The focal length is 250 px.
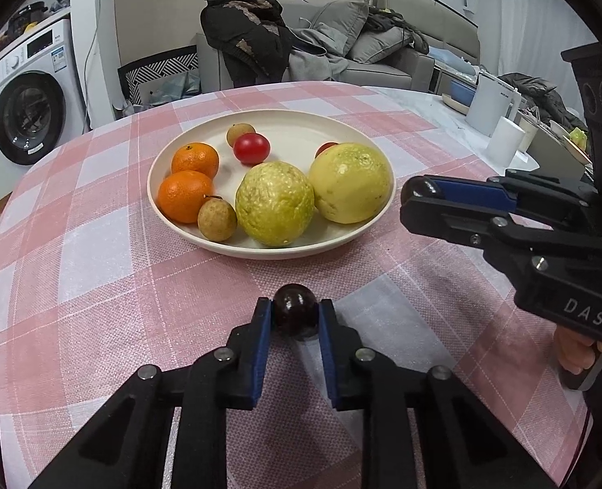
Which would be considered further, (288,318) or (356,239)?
(356,239)

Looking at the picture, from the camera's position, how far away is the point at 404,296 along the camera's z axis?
5.69 inches

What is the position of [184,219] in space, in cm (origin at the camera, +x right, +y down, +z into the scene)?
(-7.1, -1.5, 14.2)

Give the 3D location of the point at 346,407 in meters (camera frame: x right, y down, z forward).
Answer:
(0.014, 0.051, 0.066)

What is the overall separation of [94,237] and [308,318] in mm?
172

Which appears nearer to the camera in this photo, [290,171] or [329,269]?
[290,171]

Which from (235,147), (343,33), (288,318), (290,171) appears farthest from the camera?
(343,33)

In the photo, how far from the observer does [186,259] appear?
147 millimetres

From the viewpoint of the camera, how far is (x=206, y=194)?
145 mm

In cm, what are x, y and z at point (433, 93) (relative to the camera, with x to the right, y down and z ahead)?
(98.5, -110.6, 143.7)

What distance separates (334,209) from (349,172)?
23 mm

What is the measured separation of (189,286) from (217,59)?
1048 millimetres

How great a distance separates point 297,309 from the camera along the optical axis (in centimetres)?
11.0

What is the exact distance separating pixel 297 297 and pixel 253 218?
0.148ft

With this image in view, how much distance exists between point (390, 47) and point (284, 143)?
1663 mm

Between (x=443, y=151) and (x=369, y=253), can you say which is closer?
(x=369, y=253)

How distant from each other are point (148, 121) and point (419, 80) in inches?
70.25

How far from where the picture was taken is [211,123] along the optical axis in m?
0.221

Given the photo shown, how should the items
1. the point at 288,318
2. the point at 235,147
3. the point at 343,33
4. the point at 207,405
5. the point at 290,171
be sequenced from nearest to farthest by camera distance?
1. the point at 207,405
2. the point at 288,318
3. the point at 290,171
4. the point at 235,147
5. the point at 343,33

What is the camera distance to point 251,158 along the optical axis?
0.198 metres

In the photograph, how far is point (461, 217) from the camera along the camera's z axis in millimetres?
91

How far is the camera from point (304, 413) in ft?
0.325

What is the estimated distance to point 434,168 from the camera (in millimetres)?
253
